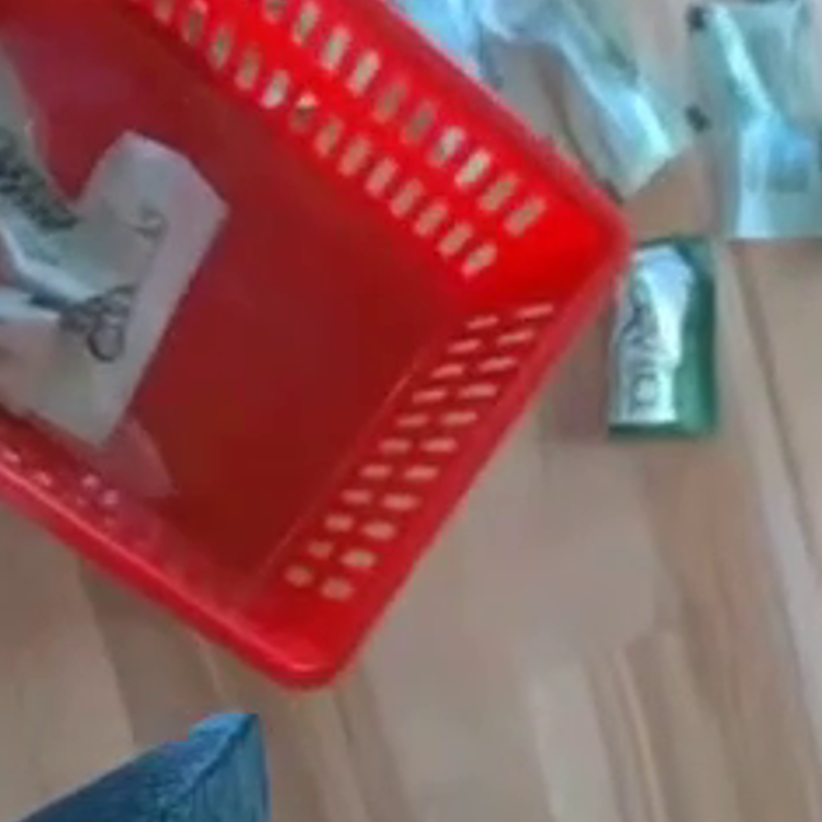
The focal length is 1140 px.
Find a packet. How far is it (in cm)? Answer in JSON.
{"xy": [669, 299], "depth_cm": 28.4}
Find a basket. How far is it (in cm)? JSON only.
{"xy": [404, 281], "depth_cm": 26.6}
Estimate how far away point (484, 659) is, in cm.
27.3
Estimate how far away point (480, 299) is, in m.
0.261
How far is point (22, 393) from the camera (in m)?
0.229
